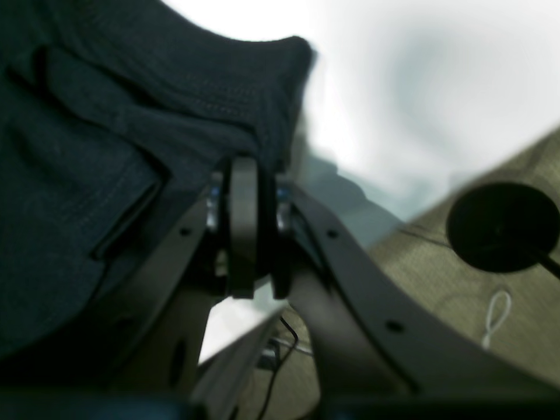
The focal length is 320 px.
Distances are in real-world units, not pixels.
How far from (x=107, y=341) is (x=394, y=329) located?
5.0cm

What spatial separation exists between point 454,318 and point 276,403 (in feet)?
2.03

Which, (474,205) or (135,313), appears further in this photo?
(474,205)

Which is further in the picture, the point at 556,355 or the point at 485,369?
the point at 556,355

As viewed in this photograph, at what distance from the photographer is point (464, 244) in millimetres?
784

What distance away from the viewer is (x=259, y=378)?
103.5cm

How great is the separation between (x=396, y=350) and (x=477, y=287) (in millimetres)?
915

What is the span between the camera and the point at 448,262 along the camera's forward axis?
0.82 m

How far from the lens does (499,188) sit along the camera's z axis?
2.435 ft

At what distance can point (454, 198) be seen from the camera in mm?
787

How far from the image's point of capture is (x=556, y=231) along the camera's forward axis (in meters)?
0.73

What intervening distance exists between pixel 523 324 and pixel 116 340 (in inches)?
39.93

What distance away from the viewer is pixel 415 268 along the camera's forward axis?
2.777 feet

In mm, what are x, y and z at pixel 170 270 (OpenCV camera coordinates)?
(-25, 14, 70)

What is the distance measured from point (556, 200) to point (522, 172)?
3.71 inches

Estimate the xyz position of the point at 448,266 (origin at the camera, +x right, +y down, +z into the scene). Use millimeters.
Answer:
(416, 140, 827)

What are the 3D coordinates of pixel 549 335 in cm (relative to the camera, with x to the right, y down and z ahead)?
(64.4, 30.0, 80.5)

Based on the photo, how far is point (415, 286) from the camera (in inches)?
33.76

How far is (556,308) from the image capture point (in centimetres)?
78.9

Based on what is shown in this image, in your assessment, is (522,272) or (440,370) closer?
(440,370)

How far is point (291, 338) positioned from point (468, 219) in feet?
1.91
